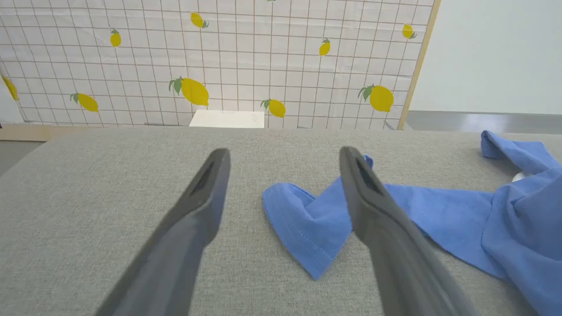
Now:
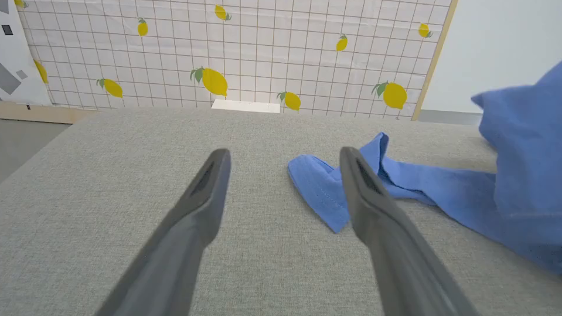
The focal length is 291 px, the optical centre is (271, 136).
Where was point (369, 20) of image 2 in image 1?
[352, 22]
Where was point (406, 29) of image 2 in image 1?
[390, 31]
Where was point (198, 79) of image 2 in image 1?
[177, 90]
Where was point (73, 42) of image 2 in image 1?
[43, 56]
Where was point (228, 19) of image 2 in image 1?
[205, 26]
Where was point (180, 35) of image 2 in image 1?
[156, 45]
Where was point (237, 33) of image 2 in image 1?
[216, 40]
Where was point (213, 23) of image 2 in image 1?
[190, 31]
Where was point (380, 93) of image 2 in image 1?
[366, 97]
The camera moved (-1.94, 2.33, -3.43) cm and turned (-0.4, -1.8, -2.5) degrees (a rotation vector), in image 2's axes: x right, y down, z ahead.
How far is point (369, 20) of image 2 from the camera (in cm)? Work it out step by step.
In image 1: (352, 22)
Lens distortion: small
Corrected for the turn = (352, 22) rotated by (0.4, 1.8, 2.5) degrees = (367, 22)
Disparity in x = 367 - 369 = -2 px, too small to triangulate
Depth ~ 84.7 cm
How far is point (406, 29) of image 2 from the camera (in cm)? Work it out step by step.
In image 1: (390, 31)
Lens distortion: small
Corrected for the turn = (390, 31) rotated by (0.4, 1.8, 2.5) degrees = (406, 33)
Disparity in y = 33 - 29 = 4 px, too small to triangulate
Depth ~ 85.6 cm
